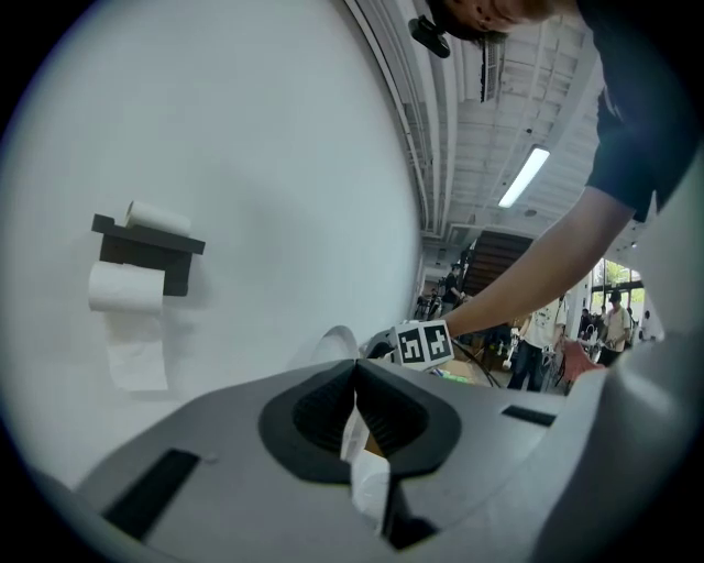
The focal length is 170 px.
Query: How big is the depth gap between pixel (402, 247) and pixel (384, 344)? Answer in a sentence.
Result: The gap is 59.7 in.
Query: Between pixel (296, 315) and pixel (201, 317), which is nearer the lens? Answer in a sentence.
Result: Pixel (201, 317) is in front.
Query: How far away from the viewer does pixel (283, 136) sit? Tell me briefly.
Result: 13.9 in.
Query: Is pixel (466, 268) more than 300 in from where the picture was taken? Return a boolean.
Result: false
Query: What's the range from the camera to pixel (219, 211)? Answer in a sentence.
Result: Its depth is about 10.9 in.
